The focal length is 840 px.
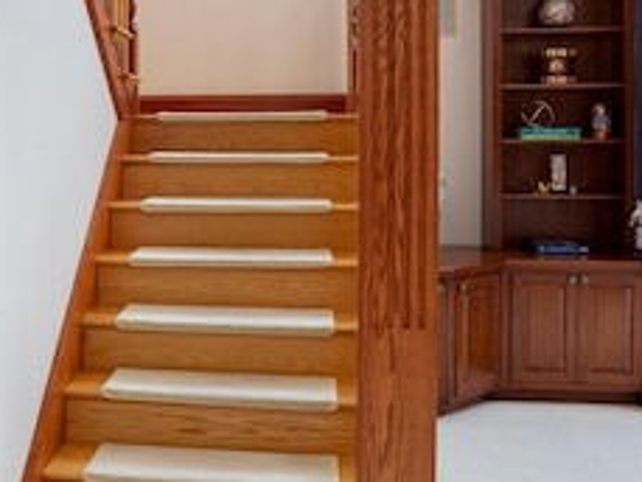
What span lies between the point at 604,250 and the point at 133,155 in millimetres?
2710

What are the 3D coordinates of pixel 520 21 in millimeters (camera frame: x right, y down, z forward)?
(1108, -1282, 4999)

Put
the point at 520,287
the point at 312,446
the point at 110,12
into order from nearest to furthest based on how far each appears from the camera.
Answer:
the point at 312,446 → the point at 110,12 → the point at 520,287

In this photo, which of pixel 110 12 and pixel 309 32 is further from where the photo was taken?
pixel 309 32

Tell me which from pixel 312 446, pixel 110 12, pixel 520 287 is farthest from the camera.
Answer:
pixel 520 287

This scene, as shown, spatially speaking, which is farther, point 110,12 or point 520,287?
point 520,287

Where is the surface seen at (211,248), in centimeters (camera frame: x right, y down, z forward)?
(-44, 2, 328)

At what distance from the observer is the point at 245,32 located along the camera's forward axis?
4996 millimetres

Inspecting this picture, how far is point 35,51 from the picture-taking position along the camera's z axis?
7.88 ft

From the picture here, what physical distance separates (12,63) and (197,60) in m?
2.88

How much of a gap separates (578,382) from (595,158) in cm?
125

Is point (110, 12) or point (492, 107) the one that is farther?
point (492, 107)

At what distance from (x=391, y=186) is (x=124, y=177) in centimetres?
168

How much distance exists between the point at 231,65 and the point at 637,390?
275 cm

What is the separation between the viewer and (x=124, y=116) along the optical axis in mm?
3609

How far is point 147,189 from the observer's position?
352cm

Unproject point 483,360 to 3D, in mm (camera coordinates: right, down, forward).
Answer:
(769, 565, 4580)

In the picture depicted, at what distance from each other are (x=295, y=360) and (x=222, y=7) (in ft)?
9.18

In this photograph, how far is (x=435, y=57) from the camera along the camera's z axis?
2147 millimetres

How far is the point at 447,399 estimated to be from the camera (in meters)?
4.43

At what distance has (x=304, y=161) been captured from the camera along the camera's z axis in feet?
11.7

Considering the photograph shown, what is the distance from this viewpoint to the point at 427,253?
7.28ft

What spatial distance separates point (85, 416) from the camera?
269 cm
